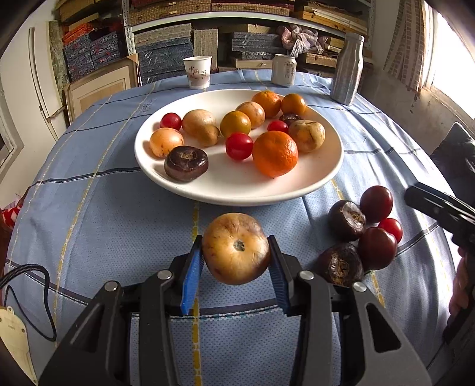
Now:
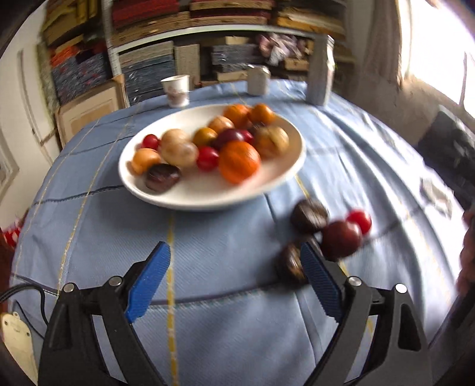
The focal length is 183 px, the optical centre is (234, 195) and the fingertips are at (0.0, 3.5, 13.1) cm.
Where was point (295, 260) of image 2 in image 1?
[336, 269]
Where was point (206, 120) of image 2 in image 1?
[234, 103]
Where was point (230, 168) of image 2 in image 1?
[267, 160]
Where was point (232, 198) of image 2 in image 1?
[268, 194]
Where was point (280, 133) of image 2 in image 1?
[319, 127]
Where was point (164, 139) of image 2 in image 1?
[188, 120]
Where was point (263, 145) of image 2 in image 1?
[300, 138]
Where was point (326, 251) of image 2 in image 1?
[363, 261]
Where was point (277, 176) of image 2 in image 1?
[316, 174]
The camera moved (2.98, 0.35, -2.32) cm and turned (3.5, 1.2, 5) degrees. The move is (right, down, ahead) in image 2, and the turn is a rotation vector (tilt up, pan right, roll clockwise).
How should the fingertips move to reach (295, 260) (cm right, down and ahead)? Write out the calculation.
Same point in image 1: (336, 269)
Lens distortion: too large to triangulate
Depth ≈ 13.3 cm
Right of the camera ≈ 4.8 cm
Down from the camera ≈ 5.2 cm
Offset = (right, down, depth) - fingertips = (4.8, 5.2, 13.3) - (0.0, 3.5, 13.1) = (4.8, 1.7, 0.2) cm
Between the fingers? maybe
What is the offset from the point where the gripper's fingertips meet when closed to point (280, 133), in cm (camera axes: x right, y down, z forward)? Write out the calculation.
Same point in image 1: (319, 127)
Lens distortion: too large to triangulate
Depth ≈ 21.4 cm
Right of the camera ≈ 5.7 cm
Down from the camera ≈ -7.7 cm
Offset = (right, down, depth) - fingertips = (5.7, -7.7, 21.4) - (0.0, 3.5, 13.1) = (5.7, -11.2, 8.3) cm
Between the fingers? no
